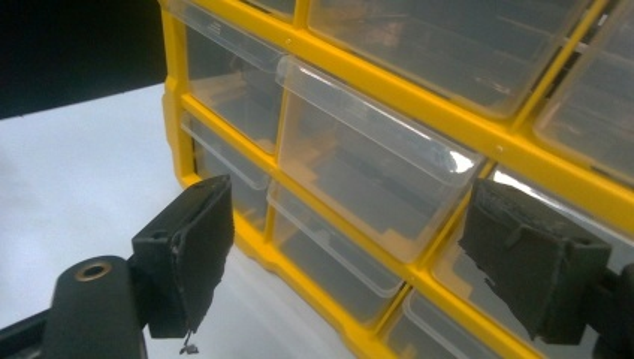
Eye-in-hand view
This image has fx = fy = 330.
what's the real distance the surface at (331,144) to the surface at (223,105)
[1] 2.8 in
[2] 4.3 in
2
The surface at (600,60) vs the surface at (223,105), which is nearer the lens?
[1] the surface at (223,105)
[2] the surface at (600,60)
2
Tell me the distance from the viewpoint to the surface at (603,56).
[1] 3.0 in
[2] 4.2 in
2
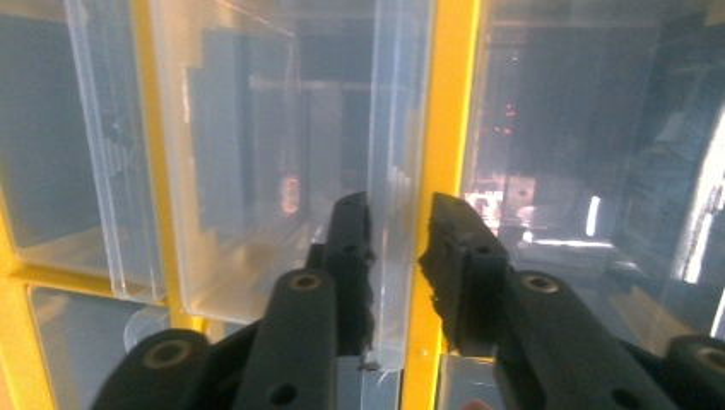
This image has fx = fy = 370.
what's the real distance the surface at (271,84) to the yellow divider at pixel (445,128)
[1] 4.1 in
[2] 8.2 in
1
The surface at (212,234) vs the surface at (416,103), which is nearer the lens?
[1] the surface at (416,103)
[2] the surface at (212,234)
1
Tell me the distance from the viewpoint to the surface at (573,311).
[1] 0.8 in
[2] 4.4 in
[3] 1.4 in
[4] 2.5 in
4
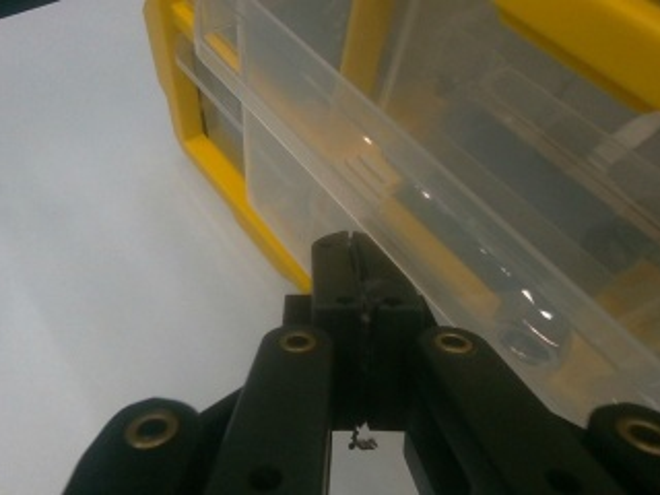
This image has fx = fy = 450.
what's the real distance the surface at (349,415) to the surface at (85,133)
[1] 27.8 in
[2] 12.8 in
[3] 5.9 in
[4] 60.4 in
2
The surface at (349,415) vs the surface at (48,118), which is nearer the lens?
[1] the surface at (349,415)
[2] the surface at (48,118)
1
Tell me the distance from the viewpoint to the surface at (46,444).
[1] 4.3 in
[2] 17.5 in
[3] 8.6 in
3
